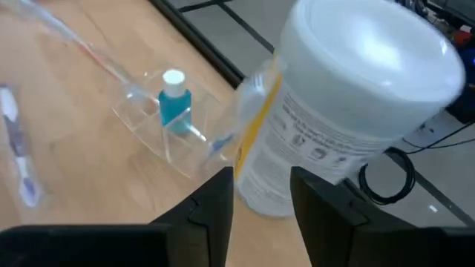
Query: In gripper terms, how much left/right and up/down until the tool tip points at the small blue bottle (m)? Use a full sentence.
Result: Along its own axes, the gripper should go toward the small blue bottle by 0.078 metres left and 0.005 metres up.
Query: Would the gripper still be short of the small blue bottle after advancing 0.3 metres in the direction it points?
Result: no
